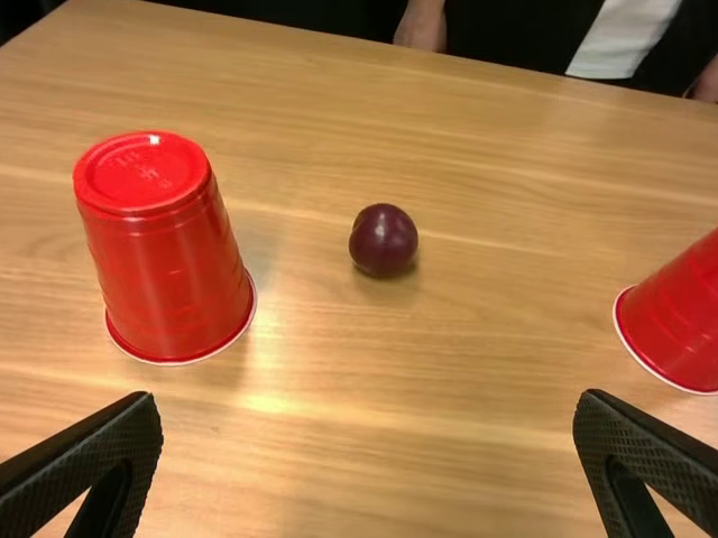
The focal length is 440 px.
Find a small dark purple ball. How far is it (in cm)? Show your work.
Position in the image: (385, 235)
Opposite edges: (383, 203), (383, 276)
Apparent size = 276 − 203 = 73 px
Actual size ≈ 5.2 cm
Depth = focal length × actual size / apparent size = 440 × 5.2 / 73 = 31.3 cm
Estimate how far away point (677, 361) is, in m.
0.299
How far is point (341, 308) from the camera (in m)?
0.309
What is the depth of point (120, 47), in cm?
49.1
